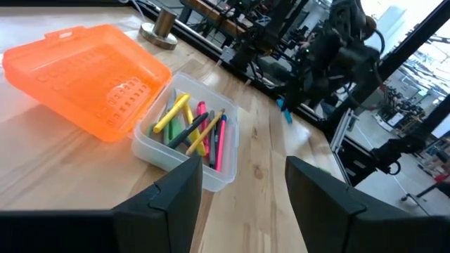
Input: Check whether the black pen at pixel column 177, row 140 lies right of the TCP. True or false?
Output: false
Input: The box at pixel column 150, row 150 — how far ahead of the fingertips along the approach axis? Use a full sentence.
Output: The remaining forward travel before the fingers are even with the box at pixel column 150, row 150 is 0.130 m.
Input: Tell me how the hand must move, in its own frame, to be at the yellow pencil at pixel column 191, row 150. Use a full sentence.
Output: The fingertips will meet the yellow pencil at pixel column 191, row 150 after a gripper-frame move of 0.057 m left, 0.074 m down and 0.176 m forward.
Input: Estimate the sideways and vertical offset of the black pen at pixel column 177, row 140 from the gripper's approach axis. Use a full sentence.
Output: To line the gripper up with the black pen at pixel column 177, row 140 in its own frame, it should move 0.075 m left and 0.061 m down.
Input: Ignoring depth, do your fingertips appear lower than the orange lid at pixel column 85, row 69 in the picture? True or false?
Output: True.
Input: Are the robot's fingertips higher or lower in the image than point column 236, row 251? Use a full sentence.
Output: In the image, the robot's fingertips appear higher than point column 236, row 251.
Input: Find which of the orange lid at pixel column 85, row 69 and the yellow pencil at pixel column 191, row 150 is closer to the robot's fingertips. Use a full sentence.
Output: Of the yellow pencil at pixel column 191, row 150 and the orange lid at pixel column 85, row 69, the fingertips are closer to the yellow pencil.
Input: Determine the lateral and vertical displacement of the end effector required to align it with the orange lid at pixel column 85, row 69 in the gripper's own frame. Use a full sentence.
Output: In the gripper's frame, pointing the fingers straight at the orange lid at pixel column 85, row 69 calls for a shift of 0.213 m left and 0.024 m up.
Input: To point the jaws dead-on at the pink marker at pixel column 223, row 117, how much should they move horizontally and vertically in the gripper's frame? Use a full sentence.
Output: To line the gripper up with the pink marker at pixel column 223, row 117 in its own frame, it should move 0.016 m left and 0.068 m down.
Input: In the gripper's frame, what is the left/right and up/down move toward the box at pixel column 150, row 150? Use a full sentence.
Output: Aligning the claw with the box at pixel column 150, row 150 in the gripper's own frame takes 0.094 m left and 0.053 m down.
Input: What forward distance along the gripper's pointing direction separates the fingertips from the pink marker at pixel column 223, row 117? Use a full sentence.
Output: The axial distance from the jaws to the pink marker at pixel column 223, row 117 is 0.304 m.
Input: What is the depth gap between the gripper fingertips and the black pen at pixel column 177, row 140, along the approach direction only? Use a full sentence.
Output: The approach-axis offset between the TCP and the black pen at pixel column 177, row 140 is 0.177 m.
